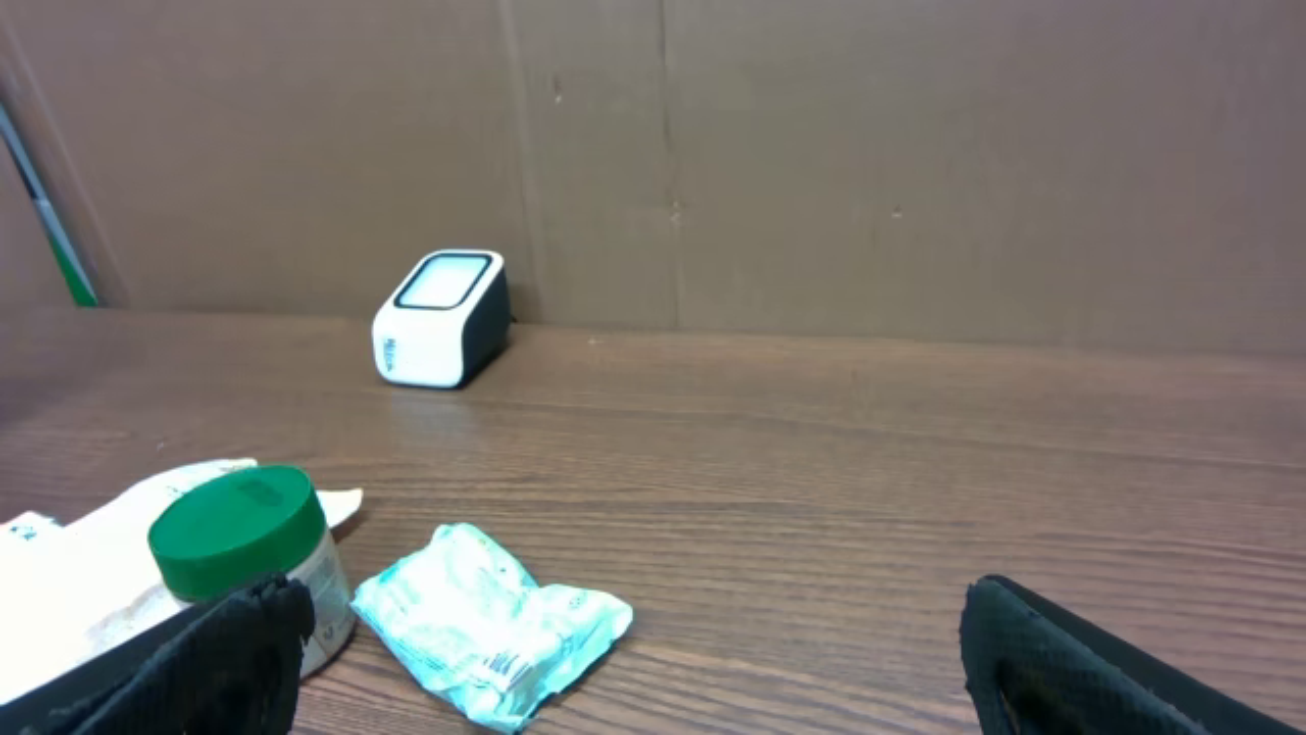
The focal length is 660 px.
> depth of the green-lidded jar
27.9 centimetres
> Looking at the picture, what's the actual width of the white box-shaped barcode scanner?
12.0 centimetres
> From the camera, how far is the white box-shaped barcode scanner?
55.3 centimetres
